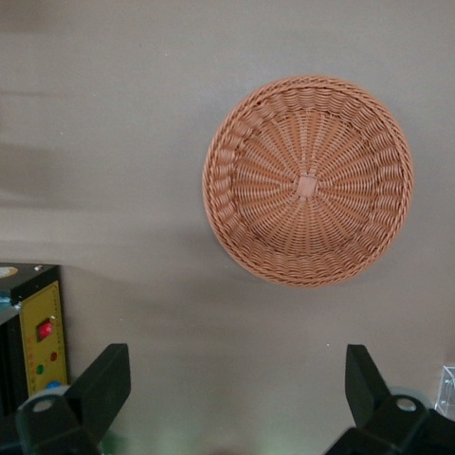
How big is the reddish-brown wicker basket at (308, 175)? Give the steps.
Actual size ≈ 28.9 cm
Opposite edges: (284, 283), (331, 78)
Size in the image = √((331 − 284)² + (283 − 78)²) = 210 px
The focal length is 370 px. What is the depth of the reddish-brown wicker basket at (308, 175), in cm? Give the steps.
Depth = focal length × actual size / size in the image = 370 × 28.9 / 210 = 50.9 cm
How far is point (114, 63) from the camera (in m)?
0.53
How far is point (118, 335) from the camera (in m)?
0.62
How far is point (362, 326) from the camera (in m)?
0.61
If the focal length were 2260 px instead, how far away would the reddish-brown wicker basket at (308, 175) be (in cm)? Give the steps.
Depth = focal length × actual size / size in the image = 2260 × 28.9 / 210 = 311.0 cm
